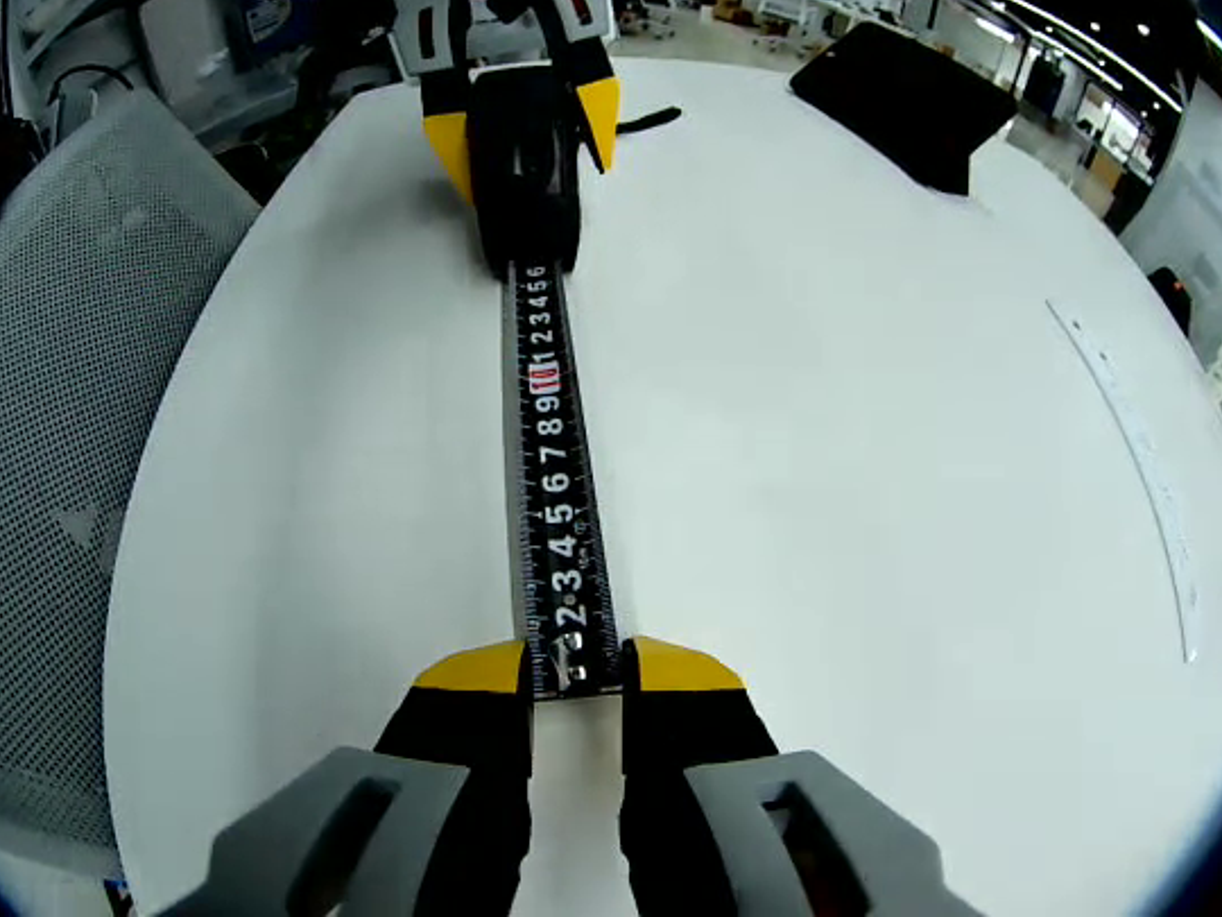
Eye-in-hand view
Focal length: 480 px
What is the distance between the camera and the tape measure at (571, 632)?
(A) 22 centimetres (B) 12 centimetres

B

